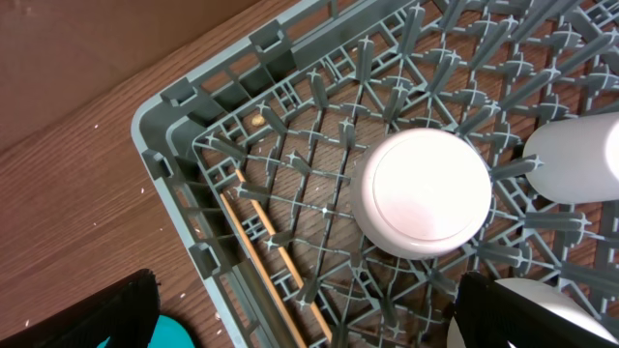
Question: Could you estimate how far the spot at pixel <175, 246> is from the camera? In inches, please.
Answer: 14.4

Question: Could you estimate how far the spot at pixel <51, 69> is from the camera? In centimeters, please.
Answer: 33.7

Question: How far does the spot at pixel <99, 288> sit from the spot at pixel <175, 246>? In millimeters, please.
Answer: 109

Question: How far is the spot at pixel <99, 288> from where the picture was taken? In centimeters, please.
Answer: 37.3

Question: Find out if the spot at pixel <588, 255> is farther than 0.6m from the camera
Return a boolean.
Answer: false

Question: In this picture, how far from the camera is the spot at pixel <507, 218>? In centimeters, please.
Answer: 30.4

